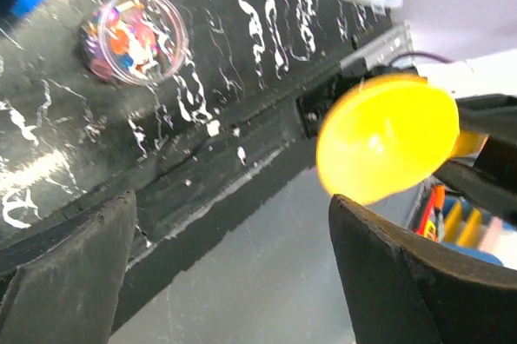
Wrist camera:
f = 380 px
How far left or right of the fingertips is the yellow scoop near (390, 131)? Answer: The TCP must translate sideways to align with the yellow scoop near (390, 131), by 8.6 centimeters to the right.
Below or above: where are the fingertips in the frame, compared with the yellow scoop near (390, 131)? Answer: The fingertips appear below the yellow scoop near (390, 131) in the frame.
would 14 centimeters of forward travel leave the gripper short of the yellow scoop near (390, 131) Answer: No
